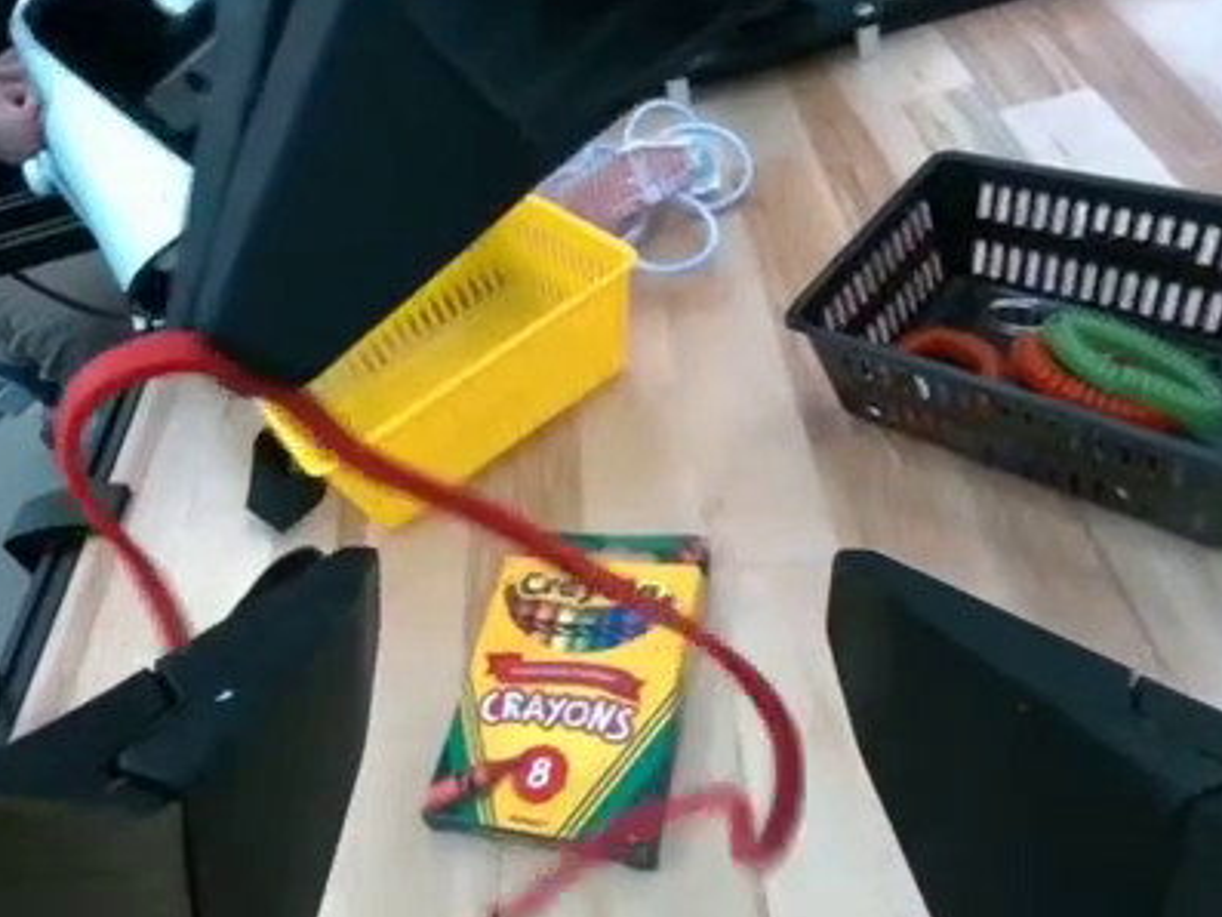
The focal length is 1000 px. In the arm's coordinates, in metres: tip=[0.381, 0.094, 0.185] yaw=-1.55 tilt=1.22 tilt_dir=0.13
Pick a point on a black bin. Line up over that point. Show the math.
Black bin: pixel (1128, 321)
Going straight down, the gripper lands: below the picture
Error right in the picture: about 0.172 m
Error up in the picture: about 0.232 m
Picture right, in the arm's axes = (cos(yaw), sin(yaw)) = (cos(-1.55), sin(-1.55)) = (0.021, -1.000)
Picture up, in the arm's axes = (-sin(yaw), cos(yaw)) = (1.000, 0.021)
Move = error right * picture right + error up * picture up = 0.172 * (0.021, -1.000) + 0.232 * (1.000, 0.021) = (0.236, -0.167) m
Goal = tip + move = (0.381, 0.094) + (0.236, -0.167) = (0.617, -0.073) m
Distance to move = sqrt(0.236^2 + (-0.167)^2) = 0.289 m
Lined up to begin with (within 0.02 m)? 0.289 >= 0.02, so no
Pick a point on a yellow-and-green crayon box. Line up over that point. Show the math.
Yellow-and-green crayon box: pixel (574, 696)
Going straight down, the gripper lands: below the picture
Error right in the picture: about -0.047 m
Error up in the picture: about 0.110 m
Picture right, in the arm's axes = (cos(yaw), sin(yaw)) = (cos(-1.55), sin(-1.55)) = (0.021, -1.000)
Picture up, in the arm's axes = (-sin(yaw), cos(yaw)) = (1.000, 0.021)
Move = error right * picture right + error up * picture up = -0.047 * (0.021, -1.000) + 0.110 * (1.000, 0.021) = (0.109, 0.049) m
Goal = tip + move = (0.381, 0.094) + (0.109, 0.049) = (0.490, 0.143) m
Distance to move = sqrt(0.109^2 + 0.049^2) = 0.120 m
Lined up to begin with (within 0.02 m)? 0.120 >= 0.02, so no
